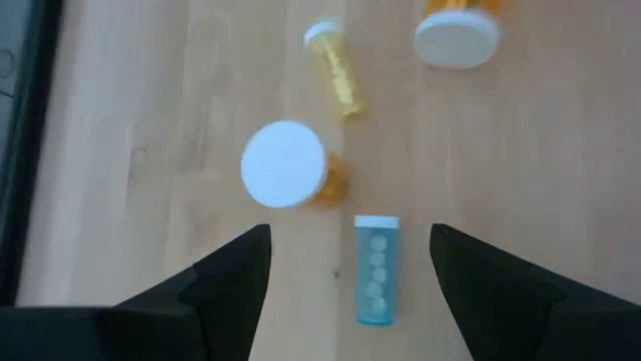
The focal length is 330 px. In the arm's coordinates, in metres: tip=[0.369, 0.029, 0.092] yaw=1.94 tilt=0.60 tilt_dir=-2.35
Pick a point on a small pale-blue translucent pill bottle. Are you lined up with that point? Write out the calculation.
Small pale-blue translucent pill bottle: pixel (377, 227)
Where the gripper would land if it went straight down: (379, 243)
Gap right in the image: about -0.001 m
Gap up in the image: about 0.009 m
Image right, in the arm's axes = (cos(yaw), sin(yaw)) = (cos(1.94), sin(1.94)) = (-0.361, 0.933)
Image up, in the arm's axes = (-sin(yaw), cos(yaw)) = (-0.933, -0.361)
Move = gap right * image right + gap up * image up = -0.001 * (-0.361, 0.933) + 0.009 * (-0.933, -0.361) = (-0.008, -0.004) m
Goal = tip + move = (0.369, 0.029) + (-0.008, -0.004) = (0.361, 0.025) m
Distance to move = sqrt((-0.008)^2 + (-0.004)^2) = 0.009 m
Lined up (within 0.02 m)? 0.009 < 0.02, so yes
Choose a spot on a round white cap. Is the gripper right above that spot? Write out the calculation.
Round white cap: pixel (283, 166)
Where the gripper would land if it went straight down: (379, 243)
Gap right in the image: about -0.039 m
Gap up in the image: about 0.037 m
Image right, in the arm's axes = (cos(yaw), sin(yaw)) = (cos(1.94), sin(1.94)) = (-0.361, 0.933)
Image up, in the arm's axes = (-sin(yaw), cos(yaw)) = (-0.933, -0.361)
Move = gap right * image right + gap up * image up = -0.039 * (-0.361, 0.933) + 0.037 * (-0.933, -0.361) = (-0.020, -0.050) m
Goal = tip + move = (0.369, 0.029) + (-0.020, -0.050) = (0.349, -0.021) m
Distance to move = sqrt((-0.020)^2 + (-0.050)^2) = 0.054 m
Lined up (within 0.02 m)? 0.054 >= 0.02, so no
